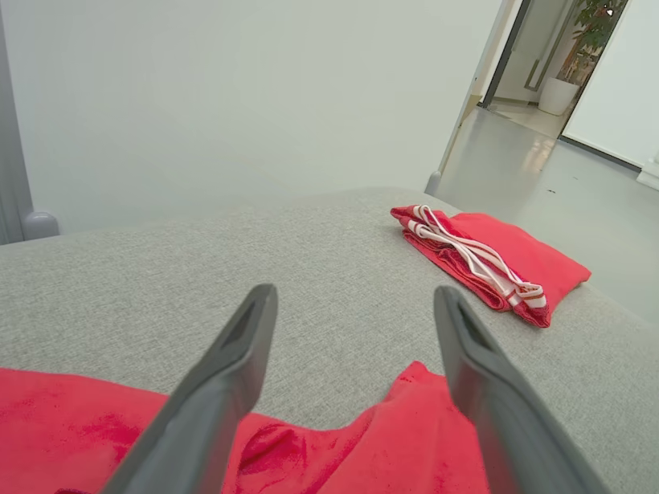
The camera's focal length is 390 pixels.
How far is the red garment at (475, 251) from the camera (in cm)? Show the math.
Actual size ≈ 19.1 cm
Opposite edges: (400, 207), (560, 300)
Apparent size = √((560 − 400)² + (300 − 207)²) = 185 px
Depth = focal length × actual size / apparent size = 390 × 19.1 / 185 = 40.3 cm
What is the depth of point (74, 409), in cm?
17.0
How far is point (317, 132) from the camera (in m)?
0.78
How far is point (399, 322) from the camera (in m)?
0.31
